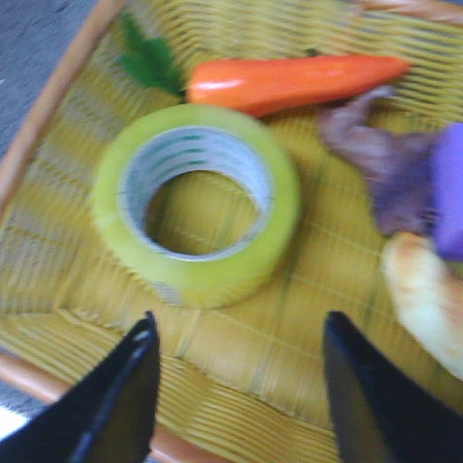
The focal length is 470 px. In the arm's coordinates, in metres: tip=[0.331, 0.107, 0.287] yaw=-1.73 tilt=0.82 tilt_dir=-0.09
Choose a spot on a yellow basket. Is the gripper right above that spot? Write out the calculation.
Yellow basket: at (243, 388)
Going straight down, the gripper lands at: (259, 404)
Gap right in the picture ≈ -0.009 m
Gap up in the picture ≈ 0.010 m
Picture right, in the arm's axes = (cos(yaw), sin(yaw)) = (cos(-1.73), sin(-1.73)) = (-0.159, -0.987)
Picture up, in the arm's axes = (-sin(yaw), cos(yaw)) = (0.987, -0.159)
Move = gap right × picture right + gap up × picture up = -0.009 × (-0.159, -0.987) + 0.010 × (0.987, -0.159) = (0.011, 0.007) m
Target = tip + move = (0.331, 0.107) + (0.011, 0.007) = (0.342, 0.114) m
Distance to move = √(0.011² + 0.007²) = 0.013 m
Lined up (within 0.02 m)? 0.013 < 0.02, so yes
